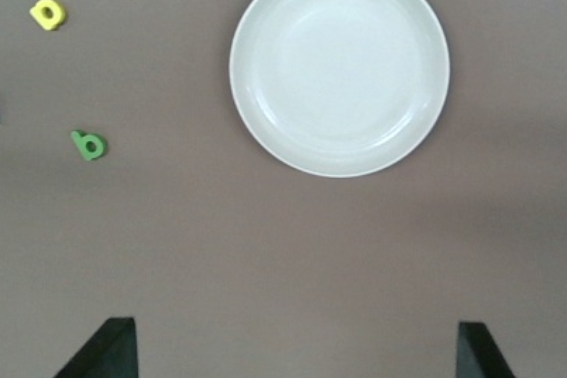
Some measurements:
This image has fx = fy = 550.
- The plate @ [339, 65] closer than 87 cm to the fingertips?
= Yes.
